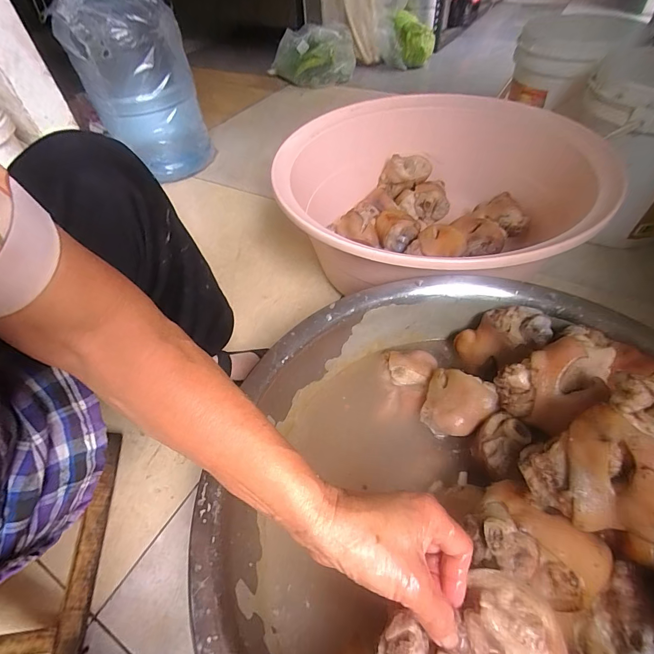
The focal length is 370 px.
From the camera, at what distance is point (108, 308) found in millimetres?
215

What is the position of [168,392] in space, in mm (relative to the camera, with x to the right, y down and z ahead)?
(-93, 39, 220)

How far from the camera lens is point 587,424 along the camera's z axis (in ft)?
0.969

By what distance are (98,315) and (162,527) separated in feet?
1.247

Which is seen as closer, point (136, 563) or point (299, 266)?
point (136, 563)

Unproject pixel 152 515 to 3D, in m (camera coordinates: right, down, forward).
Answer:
(-0.226, 0.244, 0.486)

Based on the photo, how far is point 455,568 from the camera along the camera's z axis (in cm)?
24.3

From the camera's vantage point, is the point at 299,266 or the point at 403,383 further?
the point at 299,266

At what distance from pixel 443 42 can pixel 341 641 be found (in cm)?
248.3

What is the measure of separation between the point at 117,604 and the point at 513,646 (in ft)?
1.401

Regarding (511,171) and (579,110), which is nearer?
(579,110)

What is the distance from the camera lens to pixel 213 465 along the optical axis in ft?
0.738

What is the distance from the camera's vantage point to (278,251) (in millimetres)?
824

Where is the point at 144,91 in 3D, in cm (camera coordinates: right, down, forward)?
(-42.6, -54.8, 87.2)

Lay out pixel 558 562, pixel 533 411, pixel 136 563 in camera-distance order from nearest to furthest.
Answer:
1. pixel 558 562
2. pixel 533 411
3. pixel 136 563

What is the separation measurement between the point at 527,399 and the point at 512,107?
0.703 metres

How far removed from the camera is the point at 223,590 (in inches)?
11.71

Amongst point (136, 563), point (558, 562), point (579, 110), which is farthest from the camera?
point (579, 110)

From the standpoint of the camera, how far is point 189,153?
105.8 centimetres

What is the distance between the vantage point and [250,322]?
728 millimetres

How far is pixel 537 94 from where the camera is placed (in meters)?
0.848

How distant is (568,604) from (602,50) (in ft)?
3.304

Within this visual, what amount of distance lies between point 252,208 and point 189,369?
0.815 meters
